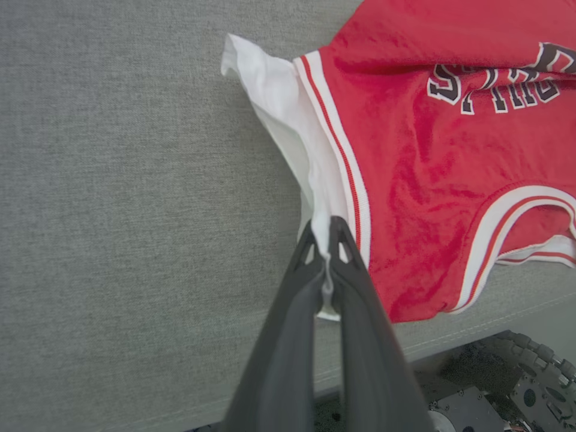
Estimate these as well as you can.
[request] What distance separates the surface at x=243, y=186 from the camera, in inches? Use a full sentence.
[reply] Seen from the camera, the surface at x=243, y=186 lies at a depth of 6.5 in.
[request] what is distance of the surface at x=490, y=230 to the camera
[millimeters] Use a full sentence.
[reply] Seen from the camera, the surface at x=490, y=230 lies at a depth of 179 mm.
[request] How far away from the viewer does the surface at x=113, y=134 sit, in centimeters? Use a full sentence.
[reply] The distance between the lens and the surface at x=113, y=134 is 15.3 cm.
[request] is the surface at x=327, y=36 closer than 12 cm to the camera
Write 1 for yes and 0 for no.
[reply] 0
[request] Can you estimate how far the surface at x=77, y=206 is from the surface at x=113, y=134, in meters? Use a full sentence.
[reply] A string stretched from the surface at x=113, y=134 to the surface at x=77, y=206 would measure 0.039 m.
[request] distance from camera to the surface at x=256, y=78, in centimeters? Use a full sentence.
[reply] The surface at x=256, y=78 appears at a camera distance of 14.2 cm.
